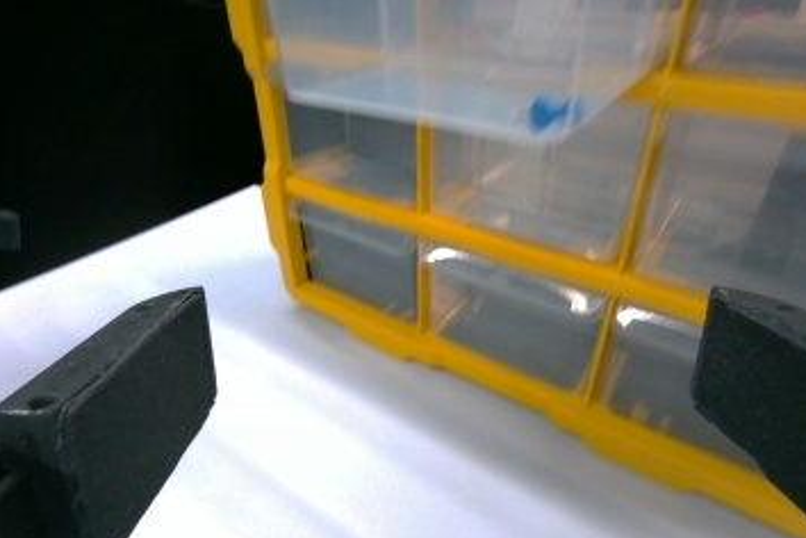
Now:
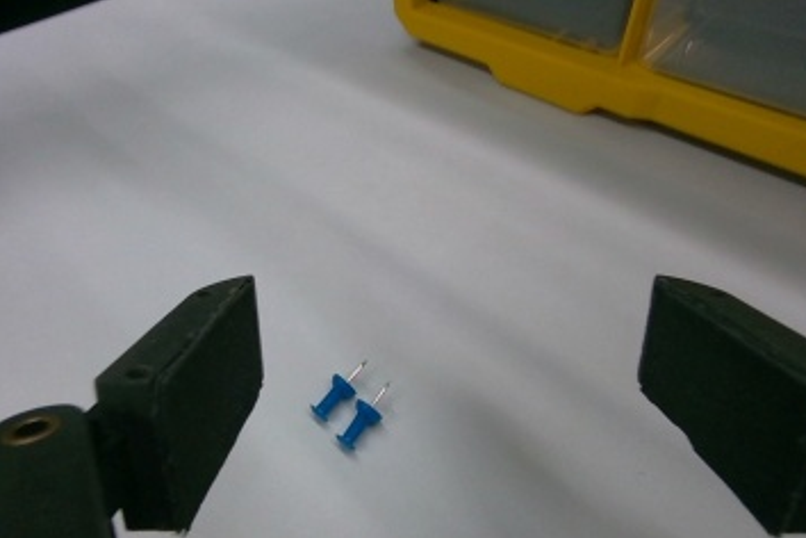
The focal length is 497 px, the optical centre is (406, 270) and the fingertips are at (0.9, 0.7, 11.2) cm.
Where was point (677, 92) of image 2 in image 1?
[453, 354]
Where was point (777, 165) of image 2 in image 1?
[512, 399]
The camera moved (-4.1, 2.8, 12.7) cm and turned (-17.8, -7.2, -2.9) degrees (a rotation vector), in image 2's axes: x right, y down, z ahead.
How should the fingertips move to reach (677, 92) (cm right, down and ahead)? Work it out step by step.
In image 1: (453, 354)
Lens distortion: small
Without the rotation = (453, 354) rotated by (17.8, 7.2, 2.9) degrees = (517, 202)
Shift in x = 517 - 677 = -160 px
Pixels from centre = 517 - 406 = 111 px
Depth = (focal length * move right - pixels from centre * move ahead) / shift = (497 * (-4.1) - 111 * 12.7) / (-160) = (-2037.7 - 1409.7) / (-160) = -3447.4 / (-160) = 21.5 cm
Right of the camera = (x - centre x) * depth / focal length = (677 - 406) * 21.5 / 497 = 11.7 cm
Down from the camera = (y - centre y) * depth / focal length = (92 - 270) * 21.5 / 497 = -7.7 cm
Offset = (right, down, depth) - fingertips = (11.7, -7.7, 21.5) - (0.9, 0.7, 11.2) = (10.8, -8.4, 10.3) cm
Would the fingertips close on that exact spot? no
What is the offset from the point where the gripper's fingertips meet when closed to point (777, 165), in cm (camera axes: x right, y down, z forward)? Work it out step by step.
In image 1: (512, 399)
Lens distortion: small
Without the rotation = (512, 399) rotated by (17.8, 7.2, 2.9) degrees = (572, 250)
Shift in x = 572 - 777 = -205 px
Pixels from centre = 572 - 406 = 166 px
Depth = (focal length * move right - pixels from centre * move ahead) / shift = (497 * (-4.1) - 166 * 12.7) / (-205) = (-2037.7 - 2108.2) / (-205) = -4145.9 / (-205) = 20.2 cm
Right of the camera ~ 15.3 cm
Down from the camera ~ -4.3 cm
Offset = (right, down, depth) - fingertips = (15.3, -4.3, 20.2) - (0.9, 0.7, 11.2) = (14.4, -5.0, 9.0) cm
Would the fingertips close on that exact spot? no
